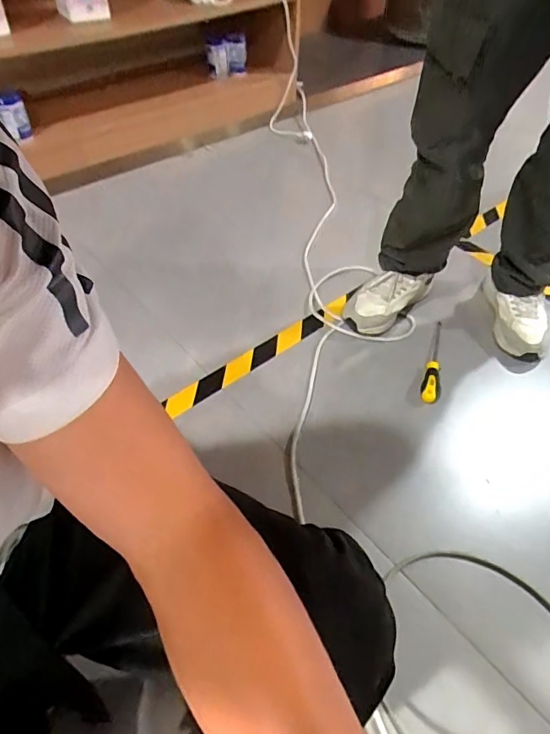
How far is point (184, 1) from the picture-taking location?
1.324 meters

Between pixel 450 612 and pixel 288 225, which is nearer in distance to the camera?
pixel 450 612

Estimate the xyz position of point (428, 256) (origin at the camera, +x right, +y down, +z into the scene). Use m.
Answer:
(0.305, -0.220, 0.970)

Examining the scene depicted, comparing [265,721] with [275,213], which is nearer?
[265,721]

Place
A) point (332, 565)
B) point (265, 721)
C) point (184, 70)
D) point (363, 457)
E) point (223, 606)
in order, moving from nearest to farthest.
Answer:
point (265, 721) → point (223, 606) → point (332, 565) → point (363, 457) → point (184, 70)

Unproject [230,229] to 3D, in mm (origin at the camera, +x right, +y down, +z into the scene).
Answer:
(-122, -377, 1347)

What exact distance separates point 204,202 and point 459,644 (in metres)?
1.204

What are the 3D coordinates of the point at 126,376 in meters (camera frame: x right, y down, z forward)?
(-0.074, 0.005, 0.243)

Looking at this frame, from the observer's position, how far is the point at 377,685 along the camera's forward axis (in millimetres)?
317

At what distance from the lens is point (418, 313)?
1.133 metres

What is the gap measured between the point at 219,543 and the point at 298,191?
1.361m

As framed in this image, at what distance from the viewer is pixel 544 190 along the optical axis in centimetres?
91.8

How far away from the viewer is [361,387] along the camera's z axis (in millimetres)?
990

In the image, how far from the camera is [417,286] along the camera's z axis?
103.5 centimetres

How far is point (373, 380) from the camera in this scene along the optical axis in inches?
39.54

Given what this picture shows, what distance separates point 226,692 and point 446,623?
0.601m

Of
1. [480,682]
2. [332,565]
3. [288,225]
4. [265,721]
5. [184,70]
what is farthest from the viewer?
[184,70]

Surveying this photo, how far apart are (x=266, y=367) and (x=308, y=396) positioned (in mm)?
107

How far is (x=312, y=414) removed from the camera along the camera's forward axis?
92.4cm

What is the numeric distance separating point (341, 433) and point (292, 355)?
0.678 feet

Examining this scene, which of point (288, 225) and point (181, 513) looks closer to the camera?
point (181, 513)

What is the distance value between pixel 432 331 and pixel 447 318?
5.1 centimetres

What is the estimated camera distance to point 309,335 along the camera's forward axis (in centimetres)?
105.8
